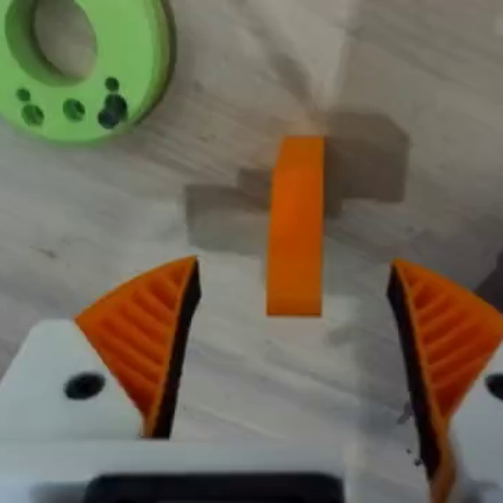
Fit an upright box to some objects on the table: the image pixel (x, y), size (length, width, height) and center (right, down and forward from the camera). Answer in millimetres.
- orange rectangular block: [296, 218]; [40, 19, 90]; [20, -18, 208] mm

